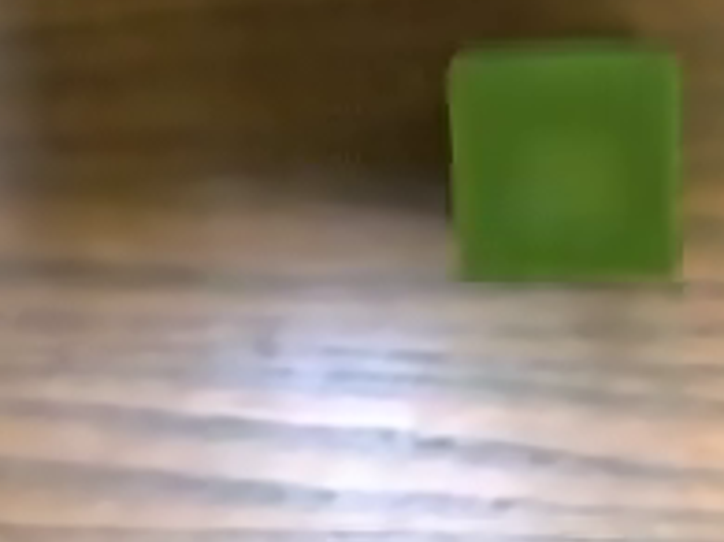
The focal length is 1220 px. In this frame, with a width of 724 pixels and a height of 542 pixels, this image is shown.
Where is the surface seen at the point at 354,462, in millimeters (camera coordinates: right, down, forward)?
(-1, 28, 179)

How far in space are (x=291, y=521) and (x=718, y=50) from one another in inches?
3.60

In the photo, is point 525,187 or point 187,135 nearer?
point 525,187

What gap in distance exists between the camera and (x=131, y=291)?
17.6 cm

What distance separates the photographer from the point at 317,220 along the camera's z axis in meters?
0.171

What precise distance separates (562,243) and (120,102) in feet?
0.221

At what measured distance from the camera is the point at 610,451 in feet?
0.574

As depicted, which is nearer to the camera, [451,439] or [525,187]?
[525,187]

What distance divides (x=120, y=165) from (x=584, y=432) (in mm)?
76

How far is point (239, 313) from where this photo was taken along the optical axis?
0.175 metres

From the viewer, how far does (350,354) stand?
6.89 inches

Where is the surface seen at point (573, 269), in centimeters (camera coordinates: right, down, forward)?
(2.5, 0.0, 14.3)

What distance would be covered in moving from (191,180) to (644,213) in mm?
65

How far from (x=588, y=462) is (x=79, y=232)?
80 mm

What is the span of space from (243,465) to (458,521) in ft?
0.107

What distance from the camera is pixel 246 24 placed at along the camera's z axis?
0.547ft

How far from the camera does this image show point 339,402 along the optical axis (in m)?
0.177

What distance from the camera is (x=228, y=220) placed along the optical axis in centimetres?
17.2

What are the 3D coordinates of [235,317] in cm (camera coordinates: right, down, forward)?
(-1.8, 0.7, 17.5)

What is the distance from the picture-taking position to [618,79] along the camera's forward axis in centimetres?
13.7
